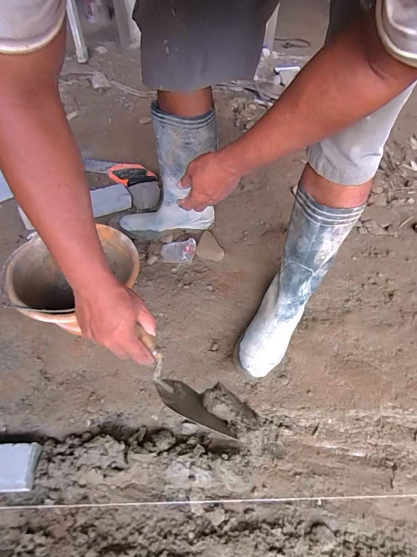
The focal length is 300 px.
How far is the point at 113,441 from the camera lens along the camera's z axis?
575 millimetres

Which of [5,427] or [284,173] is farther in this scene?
[284,173]

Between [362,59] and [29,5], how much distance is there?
0.32 m

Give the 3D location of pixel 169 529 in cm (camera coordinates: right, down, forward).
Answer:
(-7.0, 44.8, 52.7)

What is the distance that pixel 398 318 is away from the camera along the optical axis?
771mm

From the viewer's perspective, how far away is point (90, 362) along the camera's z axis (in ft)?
2.18

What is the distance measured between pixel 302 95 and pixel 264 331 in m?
0.44

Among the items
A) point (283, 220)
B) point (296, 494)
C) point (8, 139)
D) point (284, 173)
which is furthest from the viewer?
point (284, 173)

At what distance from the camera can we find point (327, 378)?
0.65 meters

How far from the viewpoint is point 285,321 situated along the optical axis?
2.078ft

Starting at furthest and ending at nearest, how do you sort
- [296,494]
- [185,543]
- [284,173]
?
[284,173]
[296,494]
[185,543]

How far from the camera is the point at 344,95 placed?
326 mm

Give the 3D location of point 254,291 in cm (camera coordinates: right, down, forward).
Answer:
(12.1, 3.3, 78.0)

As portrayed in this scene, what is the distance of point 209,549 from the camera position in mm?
509

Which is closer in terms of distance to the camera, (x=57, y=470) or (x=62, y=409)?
(x=57, y=470)

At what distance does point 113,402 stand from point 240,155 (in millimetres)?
544

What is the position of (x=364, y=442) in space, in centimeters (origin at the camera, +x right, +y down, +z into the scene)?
(33.2, 34.9, 63.2)

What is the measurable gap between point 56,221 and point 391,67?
0.40 meters

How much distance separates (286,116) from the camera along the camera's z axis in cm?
37.4

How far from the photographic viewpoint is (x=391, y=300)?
79.8cm

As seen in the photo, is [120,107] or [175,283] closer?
[175,283]

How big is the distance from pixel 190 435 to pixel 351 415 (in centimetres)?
34.3

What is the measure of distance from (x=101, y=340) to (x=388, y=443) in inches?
25.07
